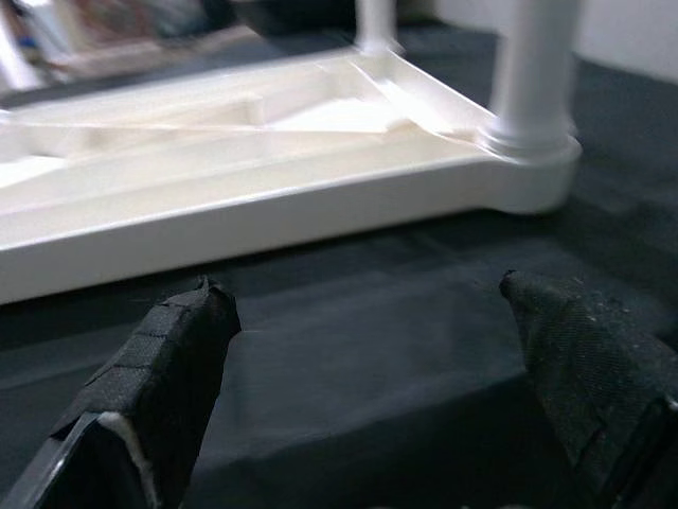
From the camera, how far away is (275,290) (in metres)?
0.213

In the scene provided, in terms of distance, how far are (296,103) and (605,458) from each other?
1.295 feet

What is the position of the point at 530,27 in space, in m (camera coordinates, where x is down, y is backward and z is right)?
(-0.107, -0.199, 0.088)

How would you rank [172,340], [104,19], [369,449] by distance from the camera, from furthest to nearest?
[104,19]
[369,449]
[172,340]

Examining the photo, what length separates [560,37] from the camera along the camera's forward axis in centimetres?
19.9

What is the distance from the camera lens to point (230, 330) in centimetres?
9.8

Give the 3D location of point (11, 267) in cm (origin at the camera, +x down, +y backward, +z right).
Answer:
(0.6, -20.6, -16.1)

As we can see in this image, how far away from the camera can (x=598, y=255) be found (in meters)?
0.204

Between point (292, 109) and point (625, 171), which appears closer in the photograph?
point (625, 171)

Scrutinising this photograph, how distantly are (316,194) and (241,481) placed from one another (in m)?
0.135

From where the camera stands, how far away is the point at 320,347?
178 millimetres

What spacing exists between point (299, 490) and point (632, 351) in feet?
0.357

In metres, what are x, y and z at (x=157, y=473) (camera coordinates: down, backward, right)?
(0.034, -0.066, -0.029)

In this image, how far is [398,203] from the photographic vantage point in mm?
236

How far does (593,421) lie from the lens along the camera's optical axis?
2.80 inches

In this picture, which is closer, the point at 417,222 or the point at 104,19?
the point at 417,222

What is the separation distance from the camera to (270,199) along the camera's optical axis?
21.7cm

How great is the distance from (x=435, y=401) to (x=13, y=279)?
209mm

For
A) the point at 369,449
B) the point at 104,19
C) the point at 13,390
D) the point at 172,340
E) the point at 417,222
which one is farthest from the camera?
the point at 104,19

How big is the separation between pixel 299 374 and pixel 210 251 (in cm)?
9.4

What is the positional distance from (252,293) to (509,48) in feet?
0.581

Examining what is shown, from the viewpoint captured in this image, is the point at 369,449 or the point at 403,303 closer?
the point at 369,449

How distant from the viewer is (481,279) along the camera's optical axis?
0.656 ft
